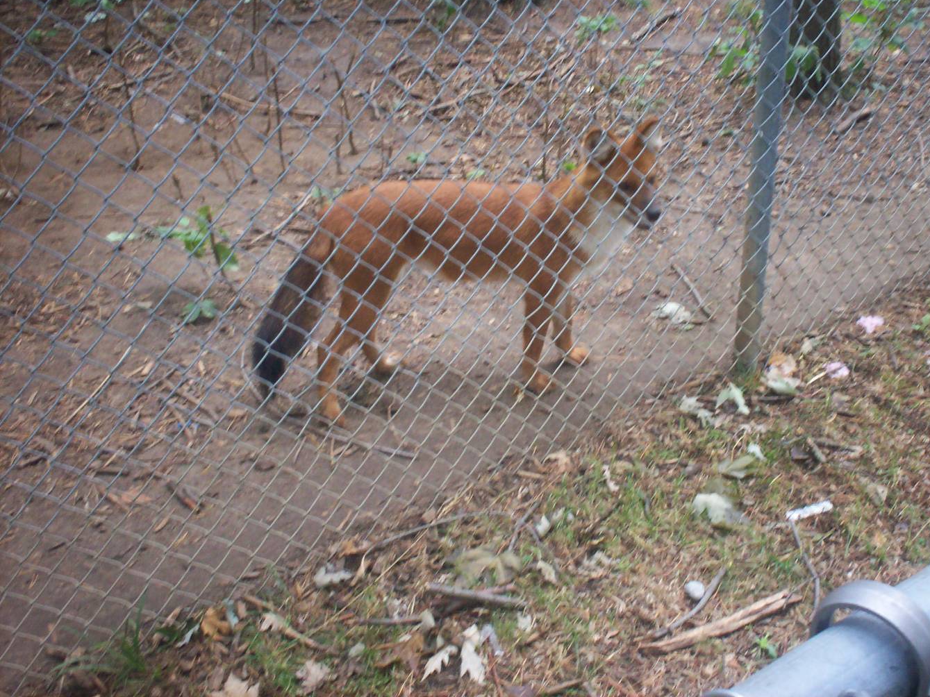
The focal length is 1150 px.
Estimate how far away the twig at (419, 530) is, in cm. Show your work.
Opposite edges: (338, 554), (499, 511)
Actual span ≈ 32.6 cm
Span in pixels = √((499 − 338)² + (554 − 511)²) = 167 px
Distance from the camera = focal length × actual span ÷ span in pixels = 1150 × 32.6 ÷ 167 = 224.5 cm
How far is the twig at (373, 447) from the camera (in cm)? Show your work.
Opposite edges: (312, 424), (415, 459)
Actual span ≈ 23.8 cm
Span in pixels = √((415 − 312)² + (459 − 424)²) = 109 px
Distance from the camera = focal length × actual span ÷ span in pixels = 1150 × 23.8 ÷ 109 = 251.1 cm
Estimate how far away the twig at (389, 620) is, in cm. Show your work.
Opposite edges: (362, 623), (422, 620)
Actual span ≈ 10.6 cm
Span in pixels = √((422 − 362)² + (623 − 620)²) = 60 px
Distance from the camera = focal length × actual span ÷ span in pixels = 1150 × 10.6 ÷ 60 = 203.2 cm
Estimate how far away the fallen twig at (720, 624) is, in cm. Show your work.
Opposite edges: (649, 652), (800, 595)
Actual span ≈ 28.2 cm
Span in pixels = √((800 − 649)² + (652 − 595)²) = 161 px
Distance from the camera = focal length × actual span ÷ span in pixels = 1150 × 28.2 ÷ 161 = 201.4 cm
